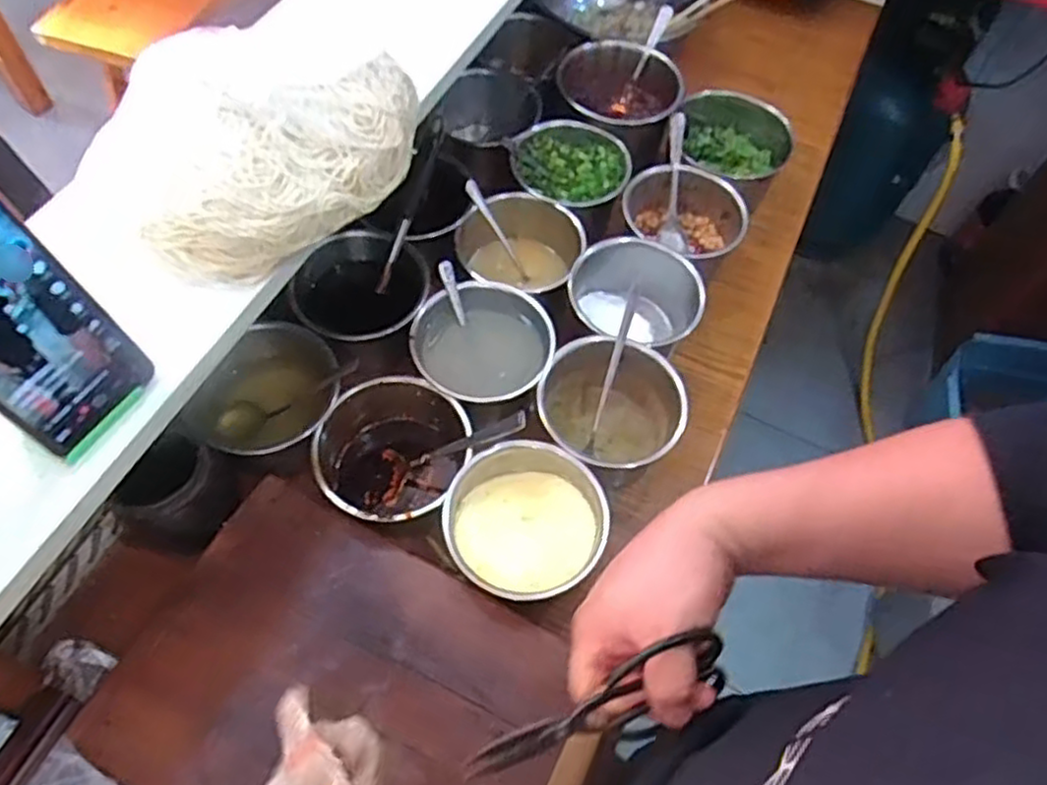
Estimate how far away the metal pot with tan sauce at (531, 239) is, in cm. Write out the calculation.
Edges: (454, 244), (587, 245)
Actual size ≈ 14.5 cm
Size in the image = √((587 - 454)² + (245 - 244)²) = 133 px
Focal length ≈ 720 px
Depth = focal length · actual size / size in the image = 720 · 14.5 / 133 = 78.5 cm
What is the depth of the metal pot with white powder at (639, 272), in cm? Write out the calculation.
Edges: (567, 291), (705, 291)
Actual size ≈ 14.5 cm
Size in the image = 705 - 567 = 138 px
Depth = focal length · actual size / size in the image = 720 · 14.5 / 138 = 75.7 cm
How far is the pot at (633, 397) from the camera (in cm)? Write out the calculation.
Edges: (536, 404), (689, 404)
Actual size ≈ 14.6 cm
Size in the image = 689 - 536 = 153 px
Depth = focal length · actual size / size in the image = 720 · 14.6 / 153 = 68.7 cm
